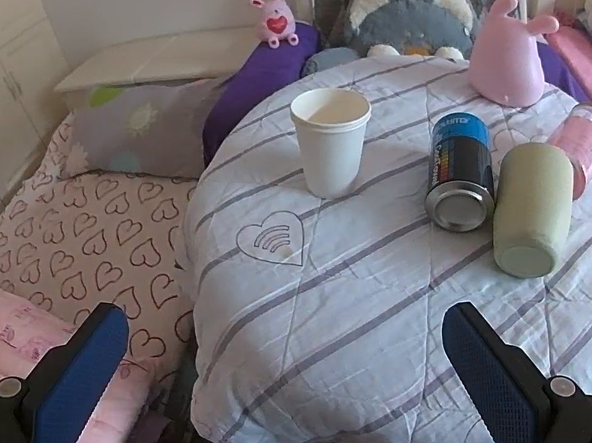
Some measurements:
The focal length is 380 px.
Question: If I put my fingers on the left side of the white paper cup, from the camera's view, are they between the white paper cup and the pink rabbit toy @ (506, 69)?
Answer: no

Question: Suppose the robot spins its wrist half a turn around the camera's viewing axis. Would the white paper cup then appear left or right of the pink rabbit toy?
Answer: right

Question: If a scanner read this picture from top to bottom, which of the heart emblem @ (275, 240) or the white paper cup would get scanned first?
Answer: the white paper cup

